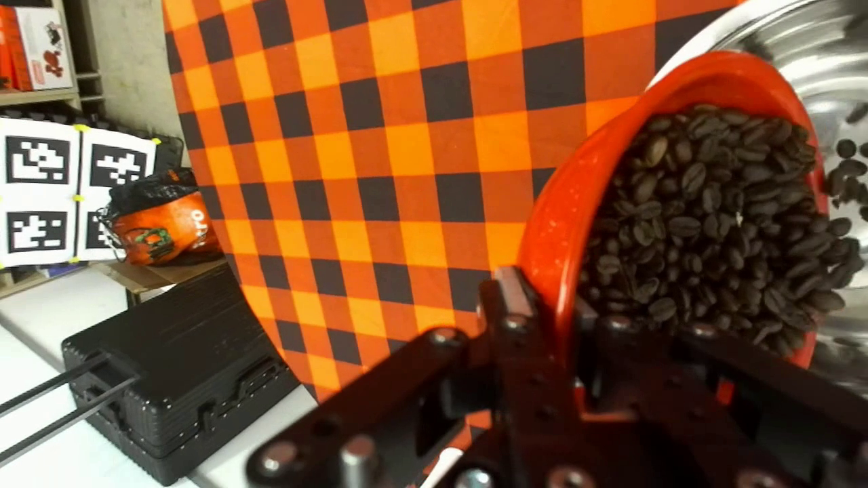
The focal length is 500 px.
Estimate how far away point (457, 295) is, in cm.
43.8
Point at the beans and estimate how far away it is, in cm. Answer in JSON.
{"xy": [705, 224], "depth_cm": 18.6}
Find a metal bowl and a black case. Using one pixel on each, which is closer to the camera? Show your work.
Metal bowl: pixel (831, 74), depth ≈ 24.6 cm
Black case: pixel (169, 365), depth ≈ 131.6 cm
Compare the depths: 24.6 < 131.6
Answer: metal bowl
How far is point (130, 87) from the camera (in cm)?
186.6
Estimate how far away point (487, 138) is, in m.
0.369
